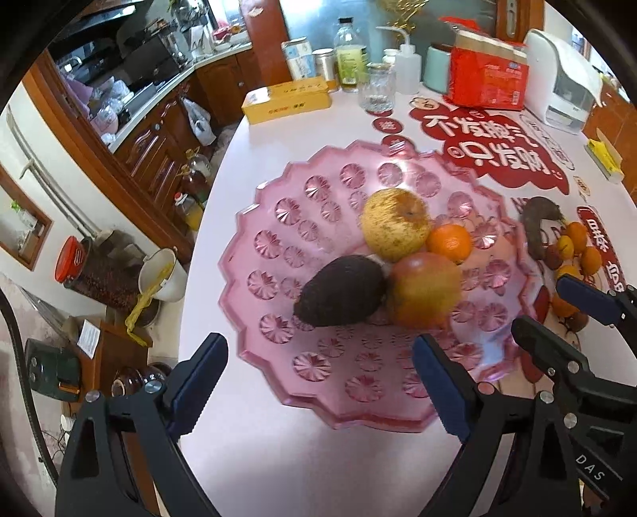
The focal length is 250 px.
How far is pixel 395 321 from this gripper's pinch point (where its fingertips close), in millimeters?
83

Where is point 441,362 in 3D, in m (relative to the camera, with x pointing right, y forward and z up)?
(0.049, 0.083, -0.037)

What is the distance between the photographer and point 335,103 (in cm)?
44.2

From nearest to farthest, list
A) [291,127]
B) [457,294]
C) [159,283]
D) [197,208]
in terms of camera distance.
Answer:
[457,294], [291,127], [159,283], [197,208]

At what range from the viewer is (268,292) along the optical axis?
214mm

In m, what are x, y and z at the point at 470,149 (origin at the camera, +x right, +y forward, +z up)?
(0.264, 0.324, 0.207)

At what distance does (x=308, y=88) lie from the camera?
0.406m

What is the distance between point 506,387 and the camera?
169 mm

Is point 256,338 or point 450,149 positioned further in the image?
point 450,149

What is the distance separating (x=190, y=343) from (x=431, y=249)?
0.270m

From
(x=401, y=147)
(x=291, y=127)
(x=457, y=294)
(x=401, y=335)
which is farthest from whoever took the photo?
(x=291, y=127)

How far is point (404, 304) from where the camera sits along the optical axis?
0.565ft

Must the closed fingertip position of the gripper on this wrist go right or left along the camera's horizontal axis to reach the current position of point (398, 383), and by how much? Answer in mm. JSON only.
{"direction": "right", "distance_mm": 61}

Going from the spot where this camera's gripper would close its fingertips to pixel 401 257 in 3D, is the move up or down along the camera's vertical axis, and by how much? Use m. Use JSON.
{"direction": "up", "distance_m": 0.046}

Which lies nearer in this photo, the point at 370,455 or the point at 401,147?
the point at 370,455

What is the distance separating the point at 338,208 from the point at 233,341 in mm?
184

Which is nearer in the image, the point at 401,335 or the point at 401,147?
the point at 401,335

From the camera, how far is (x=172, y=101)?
108.4 centimetres

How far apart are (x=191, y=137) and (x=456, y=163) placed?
1661 millimetres

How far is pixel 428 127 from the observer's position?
1.190 feet

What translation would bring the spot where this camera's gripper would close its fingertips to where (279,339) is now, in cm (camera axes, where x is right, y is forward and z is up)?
(-3.0, 5.7, -2.0)

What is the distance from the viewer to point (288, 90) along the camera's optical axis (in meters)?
0.415

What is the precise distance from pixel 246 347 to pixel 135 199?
1.049 metres

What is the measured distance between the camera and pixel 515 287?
0.518 feet

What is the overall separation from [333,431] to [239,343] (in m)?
0.118

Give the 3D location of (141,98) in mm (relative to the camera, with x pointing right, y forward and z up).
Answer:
(-996, 848, 973)

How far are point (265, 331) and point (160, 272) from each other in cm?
120.7
